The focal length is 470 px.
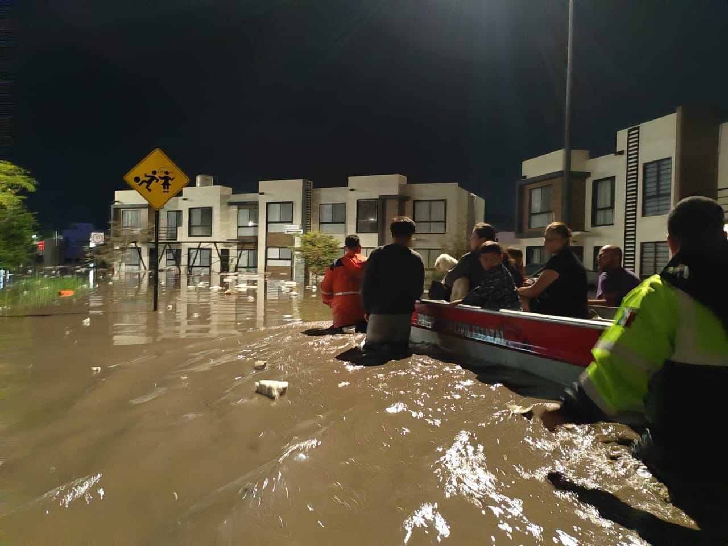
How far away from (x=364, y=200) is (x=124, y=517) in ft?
100

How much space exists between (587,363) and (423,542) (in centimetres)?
256

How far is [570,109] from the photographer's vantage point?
1119 centimetres

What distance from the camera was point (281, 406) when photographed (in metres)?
3.62

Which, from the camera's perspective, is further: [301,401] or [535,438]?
[301,401]

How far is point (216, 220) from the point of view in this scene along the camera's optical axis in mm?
36906

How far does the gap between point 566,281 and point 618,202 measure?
1797cm

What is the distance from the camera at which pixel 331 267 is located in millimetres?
6875

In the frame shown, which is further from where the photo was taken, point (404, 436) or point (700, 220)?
point (404, 436)

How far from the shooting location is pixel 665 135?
17.8 m

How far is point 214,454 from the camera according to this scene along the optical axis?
9.27 ft

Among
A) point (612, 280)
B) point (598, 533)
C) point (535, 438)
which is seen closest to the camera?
point (598, 533)

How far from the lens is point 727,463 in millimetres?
2092

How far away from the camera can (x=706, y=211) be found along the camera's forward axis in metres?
2.12

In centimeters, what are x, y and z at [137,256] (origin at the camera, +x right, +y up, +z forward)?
(-1975, 142, 4069)

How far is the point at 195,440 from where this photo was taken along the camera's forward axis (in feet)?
9.88

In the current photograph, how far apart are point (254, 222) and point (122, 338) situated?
30440mm

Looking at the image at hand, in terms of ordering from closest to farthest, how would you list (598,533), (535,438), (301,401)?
1. (598,533)
2. (535,438)
3. (301,401)

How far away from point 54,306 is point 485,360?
10071 millimetres

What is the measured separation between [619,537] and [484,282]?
11.5 ft

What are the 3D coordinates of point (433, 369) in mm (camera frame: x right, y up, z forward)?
(707, -984, 4723)

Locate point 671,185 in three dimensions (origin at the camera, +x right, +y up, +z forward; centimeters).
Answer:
(1163, 332, 1761)

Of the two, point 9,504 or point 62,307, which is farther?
point 62,307
